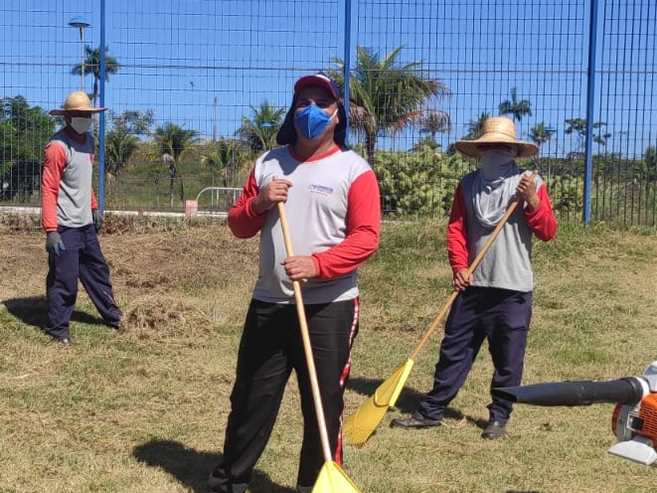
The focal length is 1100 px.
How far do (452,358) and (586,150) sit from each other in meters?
7.08

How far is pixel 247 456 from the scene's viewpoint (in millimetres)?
5012

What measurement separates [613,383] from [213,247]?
861cm

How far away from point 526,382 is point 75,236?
3.71 m

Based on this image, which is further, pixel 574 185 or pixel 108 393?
pixel 574 185

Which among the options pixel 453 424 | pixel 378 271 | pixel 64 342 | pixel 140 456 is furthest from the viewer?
pixel 378 271

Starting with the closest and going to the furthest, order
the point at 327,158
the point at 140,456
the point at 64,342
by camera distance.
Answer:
the point at 327,158, the point at 140,456, the point at 64,342

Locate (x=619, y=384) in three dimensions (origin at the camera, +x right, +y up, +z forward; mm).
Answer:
(1042, -501, 4114)

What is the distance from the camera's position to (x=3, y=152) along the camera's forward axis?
12.7 metres

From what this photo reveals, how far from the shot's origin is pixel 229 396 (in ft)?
24.2

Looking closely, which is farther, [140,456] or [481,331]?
[481,331]

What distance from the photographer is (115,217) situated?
13.0m

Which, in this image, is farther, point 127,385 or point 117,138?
point 117,138

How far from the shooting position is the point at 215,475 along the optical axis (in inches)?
200

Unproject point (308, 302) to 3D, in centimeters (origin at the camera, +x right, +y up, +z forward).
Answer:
(-9, -25, 490)

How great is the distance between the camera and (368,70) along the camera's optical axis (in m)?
13.4

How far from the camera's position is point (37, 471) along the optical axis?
5618 mm

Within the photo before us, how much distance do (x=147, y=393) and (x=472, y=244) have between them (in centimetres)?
238

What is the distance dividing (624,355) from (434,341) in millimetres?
1529

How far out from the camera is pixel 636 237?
13484mm

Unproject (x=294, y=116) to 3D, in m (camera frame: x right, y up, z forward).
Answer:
(-0.15, 0.57, 4.86)

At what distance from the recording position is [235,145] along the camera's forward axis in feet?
46.9

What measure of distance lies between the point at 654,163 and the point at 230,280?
551 centimetres
